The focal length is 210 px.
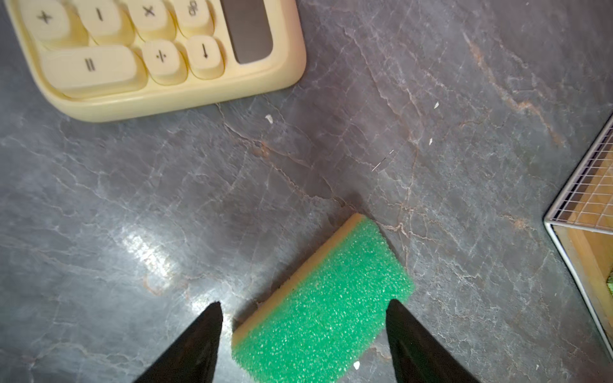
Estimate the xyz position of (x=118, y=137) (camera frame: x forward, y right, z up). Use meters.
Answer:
(0.119, -0.102, 0.027)

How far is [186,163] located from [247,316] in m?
0.100

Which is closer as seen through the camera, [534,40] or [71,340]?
[71,340]

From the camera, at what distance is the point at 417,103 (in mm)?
179

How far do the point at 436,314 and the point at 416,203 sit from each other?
9.9cm

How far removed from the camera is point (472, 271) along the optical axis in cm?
20.7

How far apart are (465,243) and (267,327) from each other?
19.1 cm

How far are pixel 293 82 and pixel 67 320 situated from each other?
0.579 ft

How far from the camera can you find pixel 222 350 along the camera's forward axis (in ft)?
0.462

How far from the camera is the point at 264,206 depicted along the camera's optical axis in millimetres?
144

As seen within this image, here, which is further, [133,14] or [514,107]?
[514,107]

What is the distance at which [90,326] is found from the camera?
119 mm

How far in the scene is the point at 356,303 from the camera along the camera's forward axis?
14.6 cm

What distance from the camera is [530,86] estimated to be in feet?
0.720

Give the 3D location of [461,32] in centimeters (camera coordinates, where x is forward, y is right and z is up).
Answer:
(18.9, 13.8, 12.9)

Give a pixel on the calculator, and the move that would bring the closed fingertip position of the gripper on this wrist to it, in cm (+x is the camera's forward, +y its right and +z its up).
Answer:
(132, 66), offset (0.5, -7.8, 10.4)

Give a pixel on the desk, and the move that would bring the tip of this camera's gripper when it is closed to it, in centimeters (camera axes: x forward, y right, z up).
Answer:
(465, 199), offset (10.6, 15.0, 4.3)

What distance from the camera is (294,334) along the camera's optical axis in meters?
0.133

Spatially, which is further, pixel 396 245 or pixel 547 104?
pixel 547 104
